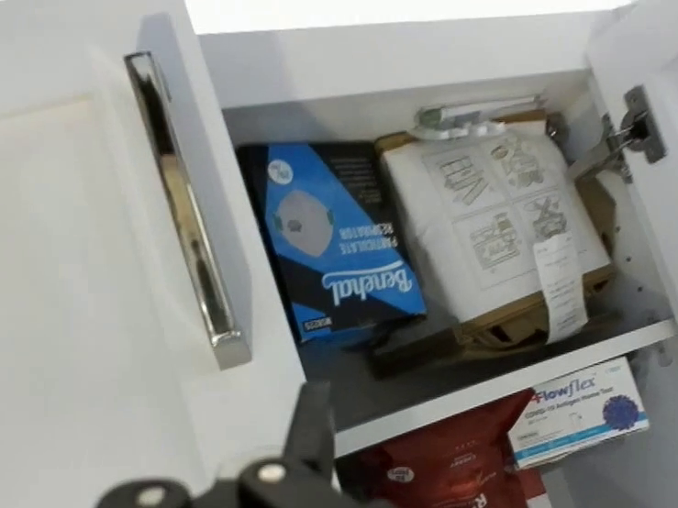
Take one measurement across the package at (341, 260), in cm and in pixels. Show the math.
Actual span ≈ 17.5 cm
Endpoints: (304, 143), (365, 336)
Apparent span = √((365 - 304)² + (336 - 143)²) = 202 px
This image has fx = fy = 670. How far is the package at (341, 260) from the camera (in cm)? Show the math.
Depth = focal length · actual span / apparent span = 670 · 17.5 / 202 = 58.0 cm
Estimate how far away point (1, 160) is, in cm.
37.7
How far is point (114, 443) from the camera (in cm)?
37.1
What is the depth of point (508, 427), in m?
0.559
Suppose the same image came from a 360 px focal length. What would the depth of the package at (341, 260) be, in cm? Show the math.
Depth = focal length · actual span / apparent span = 360 · 17.5 / 202 = 31.2 cm
